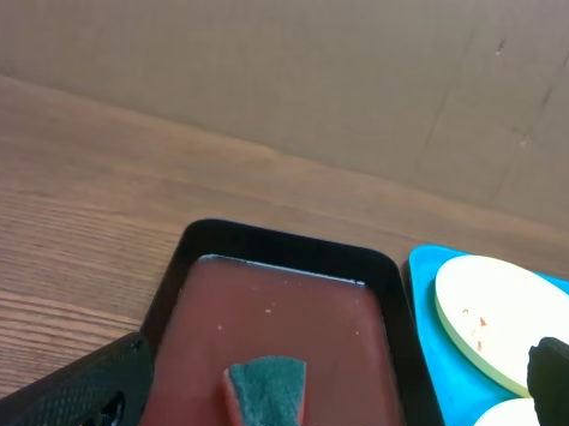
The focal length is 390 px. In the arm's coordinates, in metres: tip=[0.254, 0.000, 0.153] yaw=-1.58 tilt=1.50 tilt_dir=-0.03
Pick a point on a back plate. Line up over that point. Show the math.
Back plate: at (515, 324)
Where the gripper would land: below the image
Offset right in the image: about 0.230 m
Offset up in the image: about 0.219 m
Image right, in the arm's axes = (cos(yaw), sin(yaw)) = (cos(-1.58), sin(-1.58)) = (-0.009, -1.000)
Image up, in the arm's axes = (-sin(yaw), cos(yaw)) = (1.000, -0.009)
Move = offset right * image right + offset up * image up = 0.230 * (-0.009, -1.000) + 0.219 * (1.000, -0.009) = (0.217, -0.232) m
Target = tip + move = (0.254, 0.000) + (0.217, -0.232) = (0.471, -0.232) m
Distance to move = sqrt(0.217^2 + (-0.232)^2) = 0.318 m
Lined up to begin with (within 0.02 m)? 0.318 >= 0.02, so no
